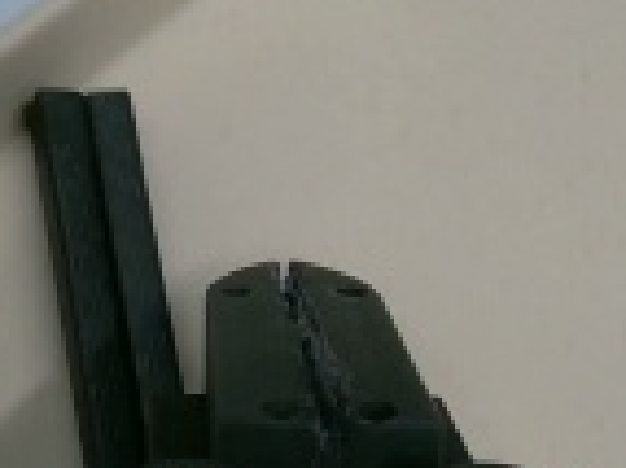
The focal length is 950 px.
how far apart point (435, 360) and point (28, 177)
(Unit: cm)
5.9 cm.
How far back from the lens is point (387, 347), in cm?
8.8 cm.
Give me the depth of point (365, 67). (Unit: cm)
14.5 cm.
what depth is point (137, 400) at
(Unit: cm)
10.3 cm.
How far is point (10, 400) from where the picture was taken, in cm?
10.8 cm.
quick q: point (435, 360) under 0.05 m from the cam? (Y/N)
N.
